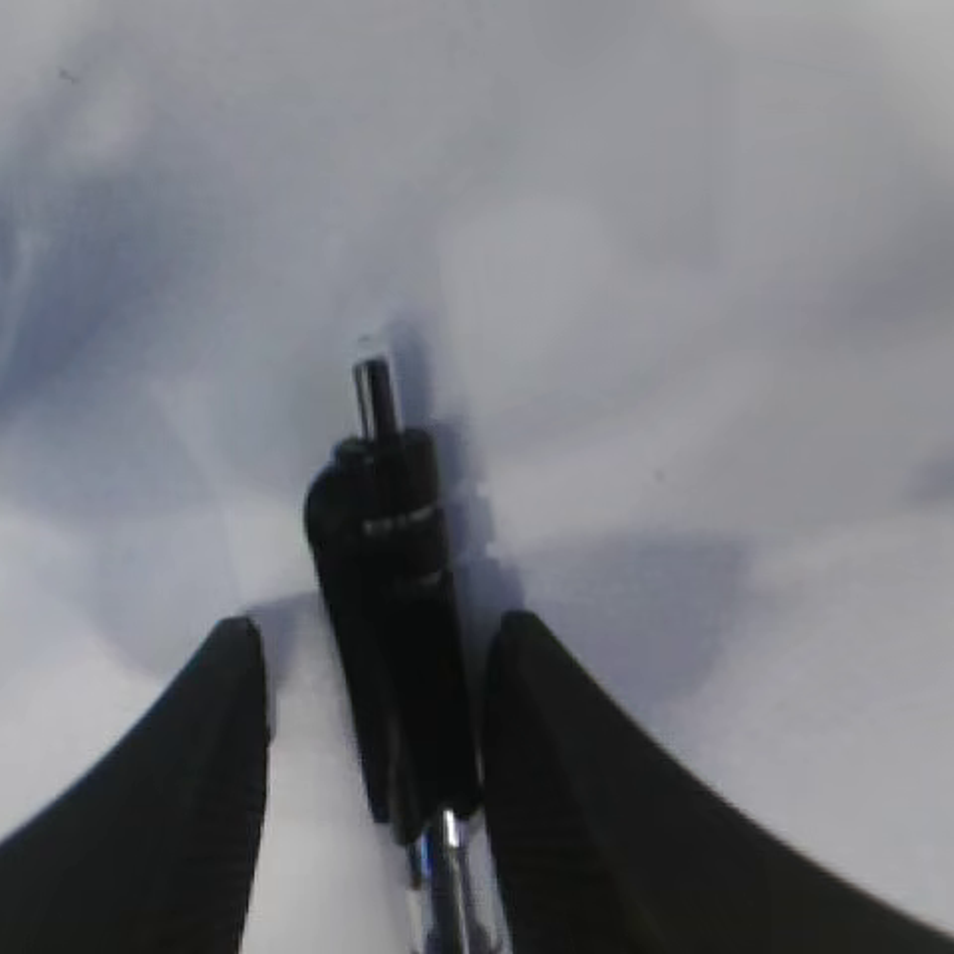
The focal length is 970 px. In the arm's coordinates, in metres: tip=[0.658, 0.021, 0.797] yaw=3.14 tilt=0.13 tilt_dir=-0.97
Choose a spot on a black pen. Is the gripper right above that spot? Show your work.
Black pen: at (394, 579)
Spot straight below the gripper: (368, 644)
Gap right in the picture ≈ 0.003 m
Gap up in the picture ≈ 0.013 m
Picture right, in the arm's axes = (cos(yaw), sin(yaw)) = (cos(3.14), sin(3.14)) = (-1.000, 0.002)
Picture up, in the arm's axes = (-sin(yaw), cos(yaw)) = (-0.002, -1.000)
Move = gap right · picture right + gap up · picture up = 0.003 · (-1.000, 0.002) + 0.013 · (-0.002, -1.000) = (-0.003, -0.013) m
Target = tip + move = (0.658, 0.021) + (-0.003, -0.013) = (0.655, 0.008) m
Length of the move = √((-0.003)² + (-0.013)²) = 0.013 m
Lined up (within 0.02 m)? 0.013 < 0.02, so yes
